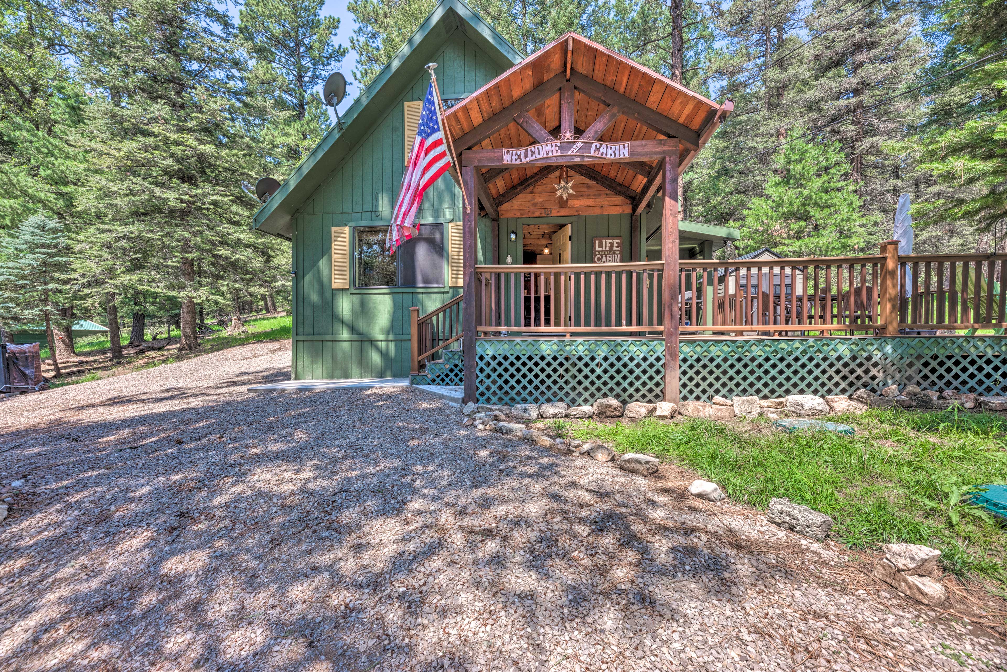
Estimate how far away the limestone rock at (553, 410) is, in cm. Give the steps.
Edge pixels: (538, 410), (569, 408)
True span ~ 38.2 cm
Span in pixels = sqrt((569 - 538)**2 + (410 - 408)**2) = 31 px
Focal length ~ 390 px
Distance from the camera = focal length * true span / span in pixels = 390 * 38.2 / 31 = 480.6 cm
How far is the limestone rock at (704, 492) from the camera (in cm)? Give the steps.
Edge pixels: (689, 486), (725, 497)
True span ~ 28.1 cm
Span in pixels = sqrt((725 - 689)**2 + (497 - 486)**2) = 38 px
Distance from the camera = focal length * true span / span in pixels = 390 * 28.1 / 38 = 288.4 cm
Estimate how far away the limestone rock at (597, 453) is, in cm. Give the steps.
Edge pixels: (583, 445), (613, 458)
True span ~ 30.4 cm
Span in pixels = sqrt((613 - 583)**2 + (458 - 445)**2) = 33 px
Distance from the camera = focal length * true span / span in pixels = 390 * 30.4 / 33 = 359.3 cm
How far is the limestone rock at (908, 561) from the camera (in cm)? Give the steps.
Edge pixels: (882, 549), (940, 554)
True span ~ 29.9 cm
Span in pixels = sqrt((940 - 882)**2 + (554 - 549)**2) = 58 px
Distance from the camera = focal length * true span / span in pixels = 390 * 29.9 / 58 = 201.1 cm
